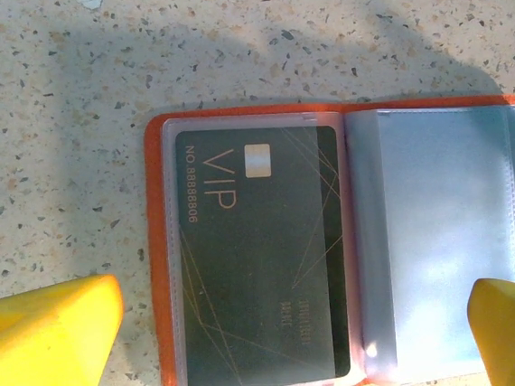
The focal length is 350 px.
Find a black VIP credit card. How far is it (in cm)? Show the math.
Position in the image: (259, 205)
Opposite edges: (181, 261), (343, 252)
Span in the image = sqrt((343 - 181)^2 + (261 - 252)^2) = 162 px
True span: about 5.4 cm
Distance = focal length * true span / span in the image = 350 * 5.4 / 162 = 11.7 cm
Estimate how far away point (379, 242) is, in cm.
12.2
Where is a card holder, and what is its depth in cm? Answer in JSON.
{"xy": [440, 183], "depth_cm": 12.7}
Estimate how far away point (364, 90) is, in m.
0.137
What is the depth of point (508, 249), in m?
0.128
